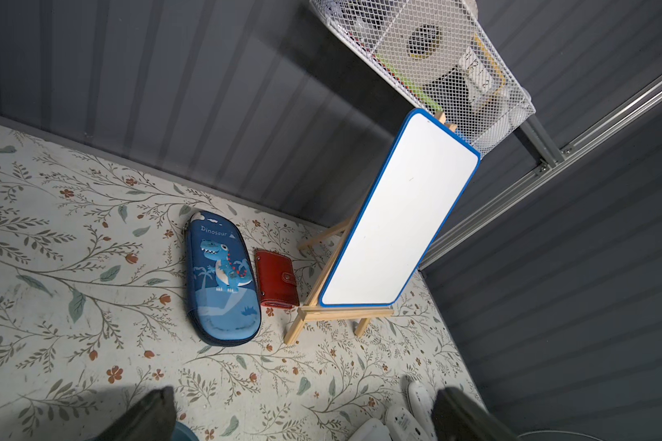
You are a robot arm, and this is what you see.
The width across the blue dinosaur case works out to 10.5 cm.
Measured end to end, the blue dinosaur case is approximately 21.5 cm.
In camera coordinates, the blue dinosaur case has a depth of 40.6 cm.
